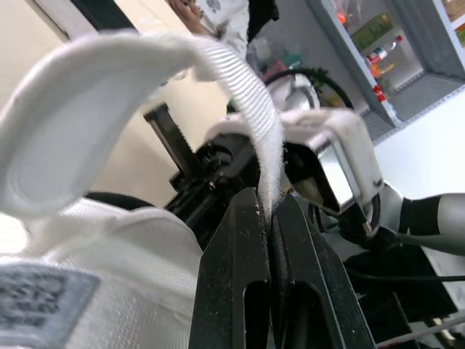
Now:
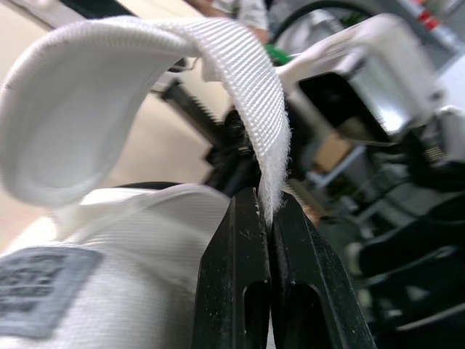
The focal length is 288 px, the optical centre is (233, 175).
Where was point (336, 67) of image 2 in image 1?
[307, 142]
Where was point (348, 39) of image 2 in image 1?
[320, 118]
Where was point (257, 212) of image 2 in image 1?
on the gripper
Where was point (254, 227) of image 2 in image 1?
on the gripper
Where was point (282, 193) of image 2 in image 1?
on the gripper
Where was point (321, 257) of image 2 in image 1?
on the gripper
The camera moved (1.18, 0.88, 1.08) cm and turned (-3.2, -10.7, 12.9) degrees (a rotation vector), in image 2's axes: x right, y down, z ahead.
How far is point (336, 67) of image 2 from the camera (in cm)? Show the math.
In image 1: (307, 142)
Lens distortion: small
Without the rotation = (307, 142) rotated by (3.2, 10.7, -12.9) degrees = (356, 100)
Disparity in y = 100 - 67 = 33 px
Pixels from centre = 100 - 175 = -75 px
Depth = (focal length × move down - pixels from centre × move ahead) / disparity = (288 × 0.88 - (-75) × 1.08) / 33 = (253.44 - (-81)) / 33 = 334.44 / 33 = 10.1 cm
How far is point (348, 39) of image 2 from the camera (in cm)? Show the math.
In image 1: (320, 118)
Lens distortion: small
Without the rotation = (320, 118) rotated by (3.2, 10.7, -12.9) degrees = (366, 70)
Disparity in y = 70 - 39 = 31 px
Pixels from centre = 70 - 175 = -105 px
Depth = (focal length × move down - pixels from centre × move ahead) / disparity = (288 × 0.88 - (-105) × 1.08) / 31 = (253.44 - (-113.4)) / 31 = 366.84 / 31 = 11.8 cm
